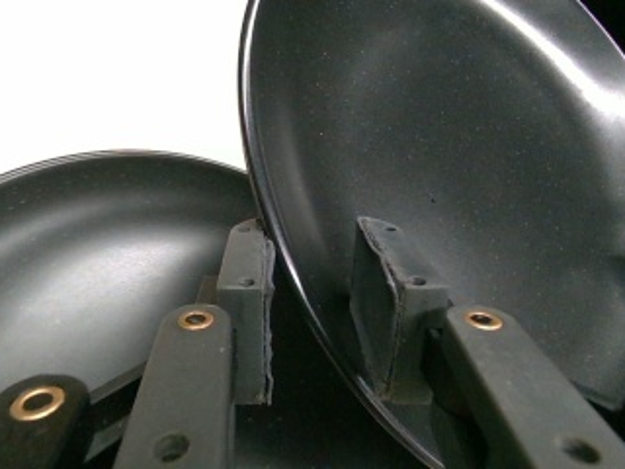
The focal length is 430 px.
As for the spot at pixel (139, 337) and the spot at pixel (534, 155), the farther away is the spot at pixel (534, 155).
As for the spot at pixel (305, 296) and the spot at pixel (28, 112), the farther away is the spot at pixel (28, 112).
Looking through the camera, the raised plate at (467, 147) is about 18 cm away.
